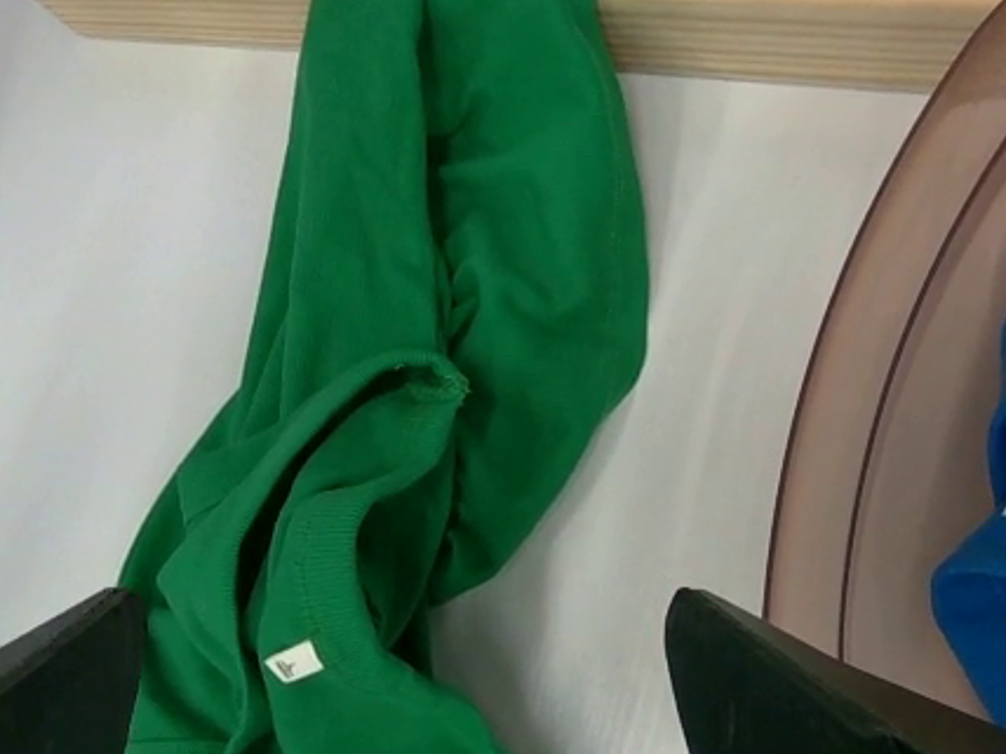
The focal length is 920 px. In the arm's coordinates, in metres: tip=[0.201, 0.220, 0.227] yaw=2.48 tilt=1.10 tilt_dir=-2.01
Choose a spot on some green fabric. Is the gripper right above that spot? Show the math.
Green fabric: pixel (447, 320)
Spot straight below the gripper: (644, 639)
Gap right in the picture ≈ -0.064 m
Gap up in the picture ≈ 0.124 m
Picture right, in the arm's axes = (cos(yaw), sin(yaw)) = (cos(2.48), sin(2.48)) = (-0.789, 0.614)
Picture up, in the arm's axes = (-sin(yaw), cos(yaw)) = (-0.614, -0.789)
Move = gap right * picture right + gap up * picture up = -0.064 * (-0.789, 0.614) + 0.124 * (-0.614, -0.789) = (-0.026, -0.137) m
Target = tip + move = (0.201, 0.220) + (-0.026, -0.137) = (0.175, 0.083) m
Length of the move = sqrt((-0.026)^2 + (-0.137)^2) = 0.139 m
Lined up (within 0.02 m)? 0.139 >= 0.02, so no
